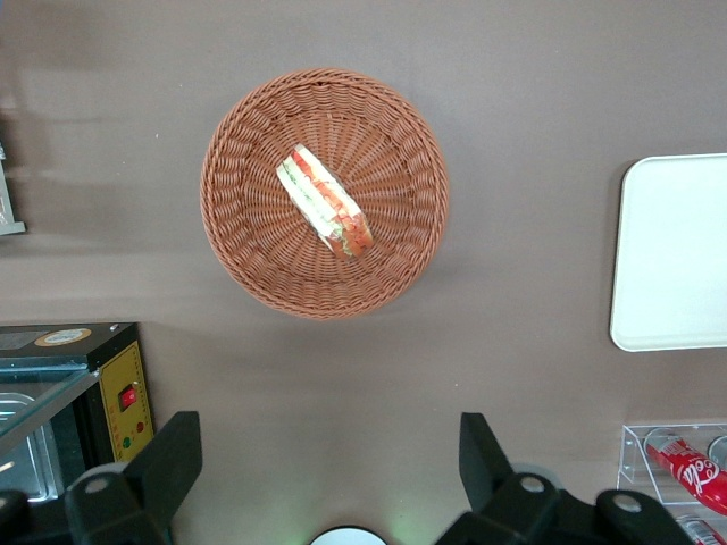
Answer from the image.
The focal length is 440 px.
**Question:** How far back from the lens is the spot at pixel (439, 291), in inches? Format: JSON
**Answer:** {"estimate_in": 23.8}

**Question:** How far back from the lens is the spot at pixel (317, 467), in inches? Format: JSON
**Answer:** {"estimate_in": 26.3}

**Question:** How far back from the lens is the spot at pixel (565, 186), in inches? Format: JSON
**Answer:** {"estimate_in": 22.5}

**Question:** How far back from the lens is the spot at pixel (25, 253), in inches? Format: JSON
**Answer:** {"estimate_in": 23.3}

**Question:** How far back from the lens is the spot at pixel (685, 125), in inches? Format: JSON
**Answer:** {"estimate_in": 21.8}

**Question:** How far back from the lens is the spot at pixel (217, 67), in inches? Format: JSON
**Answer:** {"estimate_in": 21.2}

